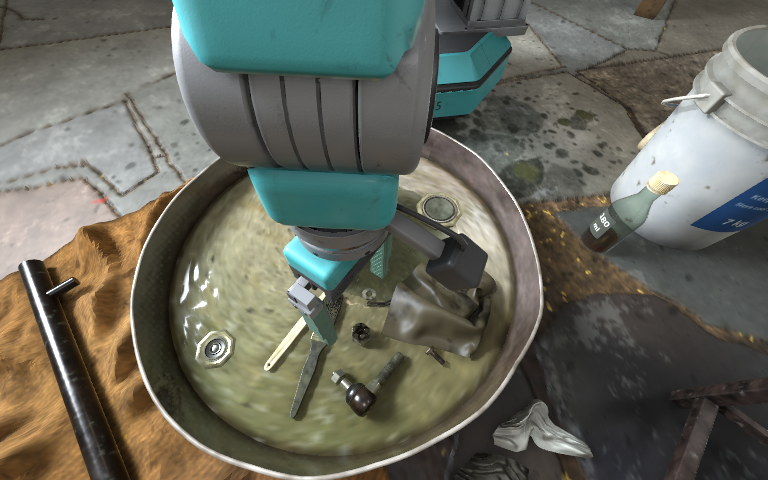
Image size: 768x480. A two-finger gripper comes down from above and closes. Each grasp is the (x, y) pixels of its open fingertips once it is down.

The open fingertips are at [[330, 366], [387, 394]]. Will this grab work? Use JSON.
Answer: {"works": true}

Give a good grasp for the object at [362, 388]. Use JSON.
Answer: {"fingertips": [[366, 372], [390, 390]]}

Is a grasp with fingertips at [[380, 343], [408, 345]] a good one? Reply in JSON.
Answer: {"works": false, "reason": "misses"}

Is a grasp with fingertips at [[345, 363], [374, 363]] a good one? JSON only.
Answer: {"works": false, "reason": "misses"}

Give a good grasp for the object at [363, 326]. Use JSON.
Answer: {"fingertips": [[345, 340], [378, 333]]}

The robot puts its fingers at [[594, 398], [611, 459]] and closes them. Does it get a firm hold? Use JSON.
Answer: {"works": false, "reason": "misses"}

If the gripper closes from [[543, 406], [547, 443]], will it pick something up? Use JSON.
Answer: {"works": false, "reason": "too_narrow"}

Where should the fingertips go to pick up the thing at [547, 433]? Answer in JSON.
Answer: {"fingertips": [[534, 391], [543, 451]]}

